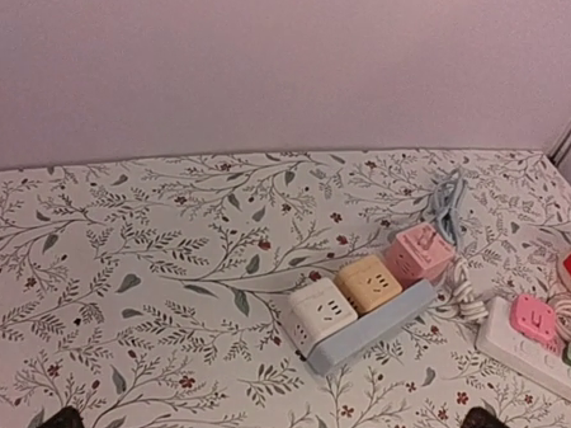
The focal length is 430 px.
For a person standing where the camera is and facing the same way, which hand, right or left, is farther from the power strip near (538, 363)?
Answer: Left.
If a laser pointer's dot moved from the power strip to the white plug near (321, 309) on a screen displaying this picture, would it travel right or left?
Answer: Left.
